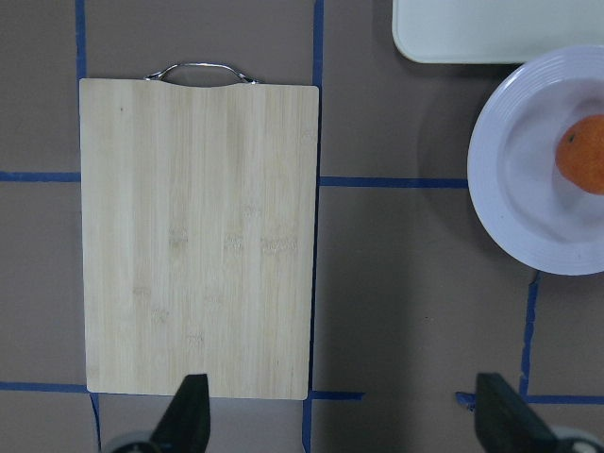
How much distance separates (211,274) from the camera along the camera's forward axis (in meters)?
0.451

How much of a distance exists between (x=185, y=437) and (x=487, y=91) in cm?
43.8

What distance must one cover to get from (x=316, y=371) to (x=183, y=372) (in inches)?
5.68

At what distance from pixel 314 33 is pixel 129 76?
19.1cm

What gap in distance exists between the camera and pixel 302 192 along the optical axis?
1.456ft

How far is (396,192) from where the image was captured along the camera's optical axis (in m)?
0.457

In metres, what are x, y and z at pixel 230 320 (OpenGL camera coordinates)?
(-0.079, -0.100, -0.460)

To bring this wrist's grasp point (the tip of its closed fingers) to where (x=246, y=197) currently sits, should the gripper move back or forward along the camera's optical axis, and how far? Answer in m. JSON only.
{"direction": "forward", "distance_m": 0.281}

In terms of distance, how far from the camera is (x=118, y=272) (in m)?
0.450

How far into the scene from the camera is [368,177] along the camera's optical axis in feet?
1.489

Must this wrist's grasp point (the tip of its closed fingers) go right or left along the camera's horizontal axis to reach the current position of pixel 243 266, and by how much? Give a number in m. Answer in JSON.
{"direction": "left", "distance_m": 0.077}

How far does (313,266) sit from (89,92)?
0.932 ft

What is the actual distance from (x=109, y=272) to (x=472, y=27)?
0.444 metres

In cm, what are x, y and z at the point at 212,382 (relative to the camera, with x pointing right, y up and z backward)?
(-10.1, -17.0, -47.3)

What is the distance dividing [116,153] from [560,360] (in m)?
0.522

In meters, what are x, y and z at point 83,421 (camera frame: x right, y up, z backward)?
(-0.250, -0.220, -0.488)

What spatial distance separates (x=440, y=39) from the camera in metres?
0.435

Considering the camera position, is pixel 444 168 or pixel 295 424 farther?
pixel 295 424

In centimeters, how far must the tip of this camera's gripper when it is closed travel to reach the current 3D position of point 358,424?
37.1

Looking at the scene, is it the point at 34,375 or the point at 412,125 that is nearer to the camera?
the point at 412,125

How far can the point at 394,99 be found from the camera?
0.444 metres

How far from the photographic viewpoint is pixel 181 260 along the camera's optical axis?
44.9 centimetres

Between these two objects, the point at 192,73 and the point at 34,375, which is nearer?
the point at 192,73

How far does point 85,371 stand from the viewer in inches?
18.88

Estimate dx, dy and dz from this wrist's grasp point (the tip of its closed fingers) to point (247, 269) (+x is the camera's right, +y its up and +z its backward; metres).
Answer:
(-0.072, 0.013, -0.291)
